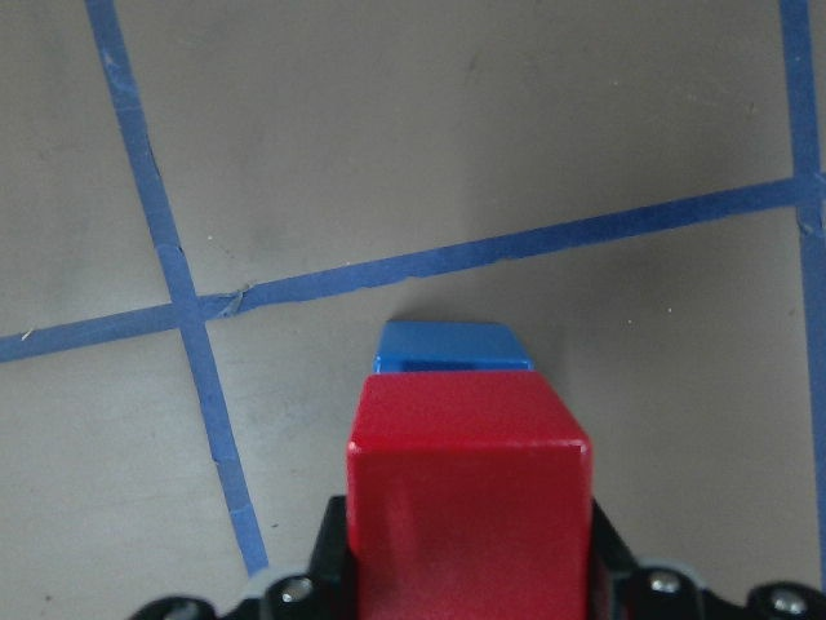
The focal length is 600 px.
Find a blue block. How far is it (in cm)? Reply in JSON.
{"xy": [414, 345], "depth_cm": 19.8}
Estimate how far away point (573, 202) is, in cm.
22.1
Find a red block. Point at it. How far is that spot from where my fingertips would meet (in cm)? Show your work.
Where the fingertips would meet: pixel (459, 526), depth ≈ 16.0 cm
Red block: pixel (469, 464), depth ≈ 12.5 cm
Forward = object depth - fingertip depth = 12.5 - 16.0 = -3.5 cm
Right of the fingertips ≈ -0.1 cm
Down from the fingertips ≈ -2.5 cm
Straight-line distance = √(forward² + right² + down²) = √((-3.5)² + (-0.1)² + (-2.5)²) = 4.3 cm
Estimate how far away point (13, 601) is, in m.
0.257
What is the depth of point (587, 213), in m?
0.222
